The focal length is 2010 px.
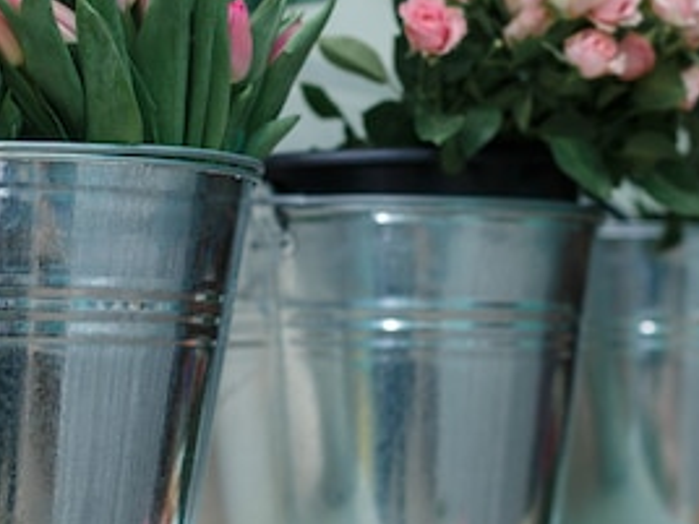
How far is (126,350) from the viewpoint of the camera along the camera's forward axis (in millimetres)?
880

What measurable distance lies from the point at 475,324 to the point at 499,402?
0.05 m

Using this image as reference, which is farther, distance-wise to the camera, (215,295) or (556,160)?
(556,160)

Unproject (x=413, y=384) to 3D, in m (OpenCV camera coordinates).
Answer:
(0.04, 0.07, 1.10)

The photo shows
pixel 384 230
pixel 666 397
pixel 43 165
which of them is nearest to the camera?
pixel 43 165

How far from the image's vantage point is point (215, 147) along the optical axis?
0.92m

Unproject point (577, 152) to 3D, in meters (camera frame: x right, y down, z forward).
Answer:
(0.13, -0.06, 1.12)

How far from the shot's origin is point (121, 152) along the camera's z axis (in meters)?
0.86

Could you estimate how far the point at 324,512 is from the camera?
113 cm

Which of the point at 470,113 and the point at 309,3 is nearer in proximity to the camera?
the point at 470,113

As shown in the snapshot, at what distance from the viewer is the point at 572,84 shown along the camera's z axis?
1.12 metres

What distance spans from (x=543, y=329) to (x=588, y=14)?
18cm

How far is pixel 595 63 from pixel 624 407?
325 mm

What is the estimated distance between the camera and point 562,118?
1130 millimetres

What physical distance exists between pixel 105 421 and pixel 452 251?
0.29 metres

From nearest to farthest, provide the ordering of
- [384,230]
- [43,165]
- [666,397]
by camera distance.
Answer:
[43,165] < [384,230] < [666,397]

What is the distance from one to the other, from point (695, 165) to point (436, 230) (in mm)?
287

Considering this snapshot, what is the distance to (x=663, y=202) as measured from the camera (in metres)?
1.16

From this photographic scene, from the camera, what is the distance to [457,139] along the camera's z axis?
1106 mm

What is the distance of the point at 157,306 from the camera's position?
2.93 feet

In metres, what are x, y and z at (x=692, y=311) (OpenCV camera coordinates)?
(0.23, 0.03, 1.33)

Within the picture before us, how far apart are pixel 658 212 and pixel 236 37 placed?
535mm

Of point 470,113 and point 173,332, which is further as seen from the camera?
point 470,113
